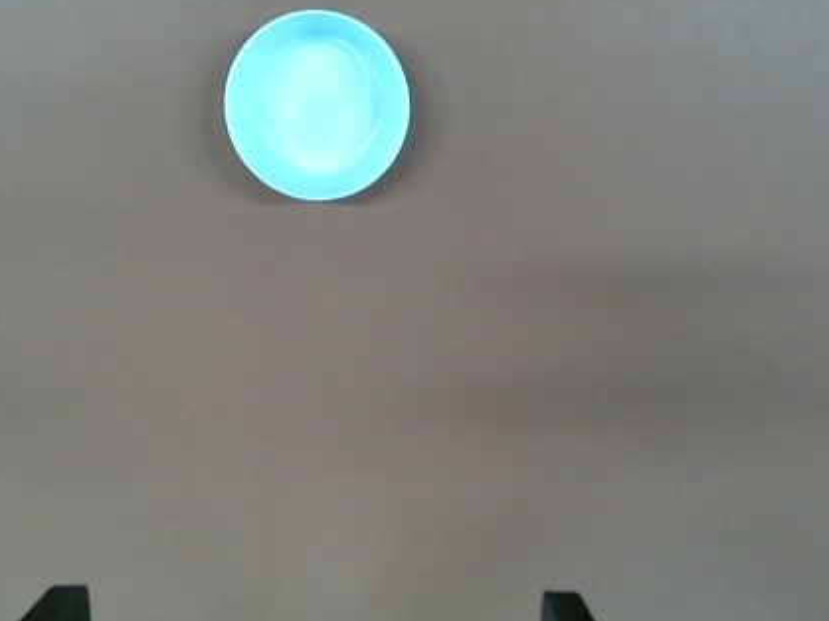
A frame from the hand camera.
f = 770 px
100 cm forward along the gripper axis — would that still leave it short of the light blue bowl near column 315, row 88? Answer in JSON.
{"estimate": false}
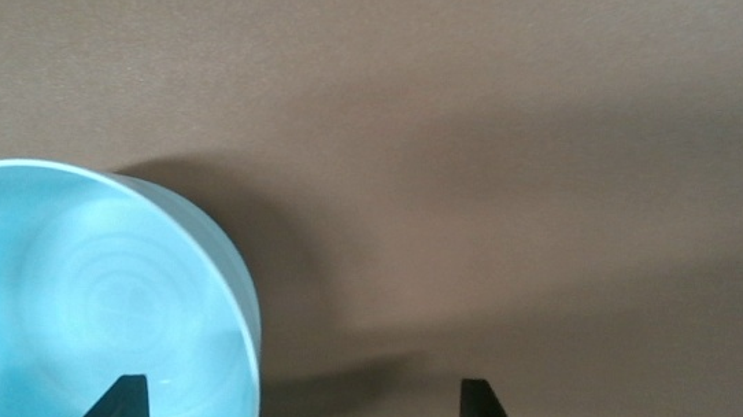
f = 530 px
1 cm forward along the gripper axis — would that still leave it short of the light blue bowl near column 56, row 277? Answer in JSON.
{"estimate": true}
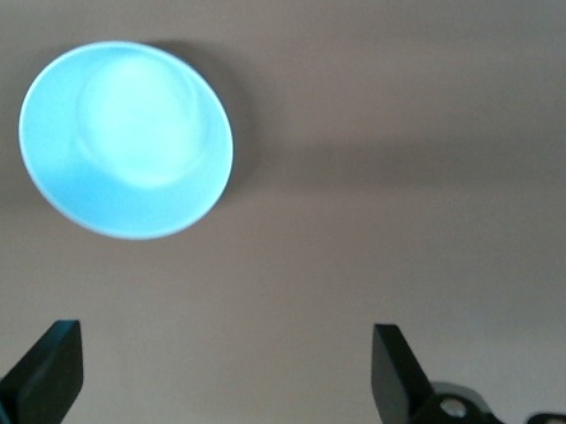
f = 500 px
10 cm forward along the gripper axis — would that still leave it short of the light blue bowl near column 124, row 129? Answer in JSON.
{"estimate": true}
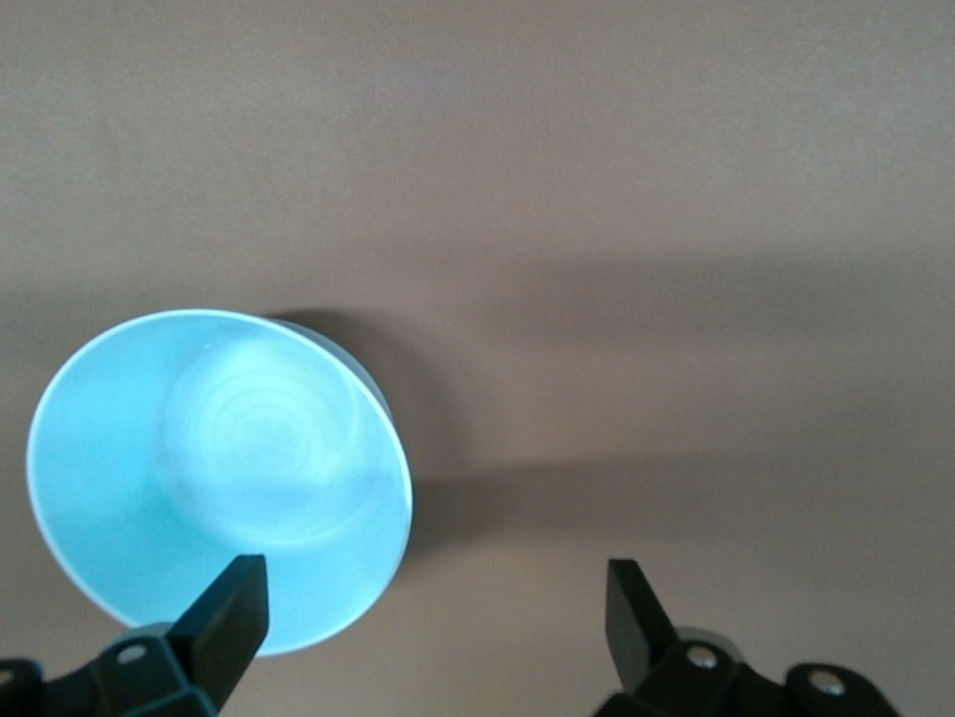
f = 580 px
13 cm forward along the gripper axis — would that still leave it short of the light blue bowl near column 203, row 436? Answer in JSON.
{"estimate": false}
